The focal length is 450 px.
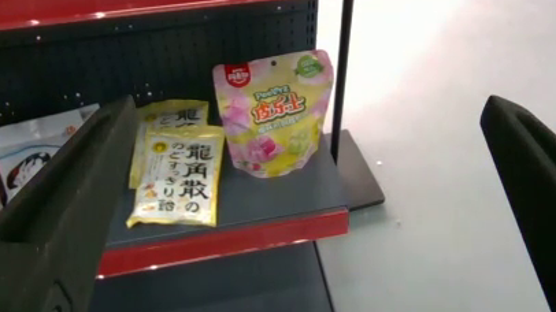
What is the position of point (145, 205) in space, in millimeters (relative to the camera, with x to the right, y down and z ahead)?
(-198, 76, 684)

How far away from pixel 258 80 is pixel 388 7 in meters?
1.643

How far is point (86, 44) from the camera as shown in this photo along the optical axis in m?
0.752

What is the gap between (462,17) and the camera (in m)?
2.049

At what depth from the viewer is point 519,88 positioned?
1.782 m

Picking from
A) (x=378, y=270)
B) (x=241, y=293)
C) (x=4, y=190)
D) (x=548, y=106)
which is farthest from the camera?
(x=548, y=106)

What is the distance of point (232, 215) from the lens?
27.53 inches

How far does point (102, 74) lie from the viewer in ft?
2.632

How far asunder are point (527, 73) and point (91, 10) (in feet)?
6.236

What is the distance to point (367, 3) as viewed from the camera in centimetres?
208.5

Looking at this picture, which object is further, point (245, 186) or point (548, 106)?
point (548, 106)

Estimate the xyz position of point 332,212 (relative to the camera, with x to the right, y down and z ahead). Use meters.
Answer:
(0.086, 0.089, 0.708)

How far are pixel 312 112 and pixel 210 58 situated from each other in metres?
0.257

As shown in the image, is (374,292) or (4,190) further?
(374,292)

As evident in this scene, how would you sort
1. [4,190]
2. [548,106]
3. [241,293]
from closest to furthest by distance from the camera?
1. [4,190]
2. [241,293]
3. [548,106]

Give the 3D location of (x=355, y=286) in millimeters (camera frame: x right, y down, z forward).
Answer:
(213, 356, 1247)

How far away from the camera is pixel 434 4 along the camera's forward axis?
2.094 m

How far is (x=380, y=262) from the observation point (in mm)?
1297

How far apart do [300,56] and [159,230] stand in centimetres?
33.1

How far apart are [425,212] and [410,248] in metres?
0.140

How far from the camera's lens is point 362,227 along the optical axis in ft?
4.470

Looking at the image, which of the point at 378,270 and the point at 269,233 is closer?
the point at 269,233

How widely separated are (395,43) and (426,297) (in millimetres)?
1103
